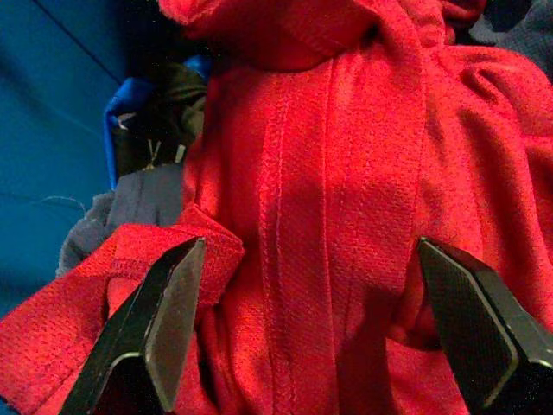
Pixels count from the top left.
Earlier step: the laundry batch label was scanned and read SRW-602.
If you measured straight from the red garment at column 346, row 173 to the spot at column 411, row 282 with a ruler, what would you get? Roughly 0.040 m.
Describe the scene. A crumpled red piece of clothing with stitched seams fills most of the view. Grey, dark and bright blue fabric shows around it, with a plain blue surface on the left. Two dark gripper fingers reach in from the bottom of the photo.
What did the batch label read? SRW-602
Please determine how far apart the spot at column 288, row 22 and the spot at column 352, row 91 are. Roughly 0.033 m.
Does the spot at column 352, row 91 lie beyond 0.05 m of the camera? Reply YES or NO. YES.
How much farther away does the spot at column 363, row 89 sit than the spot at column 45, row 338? Roughly 0.026 m.
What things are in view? Red garment, grey and dark fabrics, bright blue item, gripper fingers
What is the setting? It is a close-up of a pile of fabric items beside a plain blue surface.
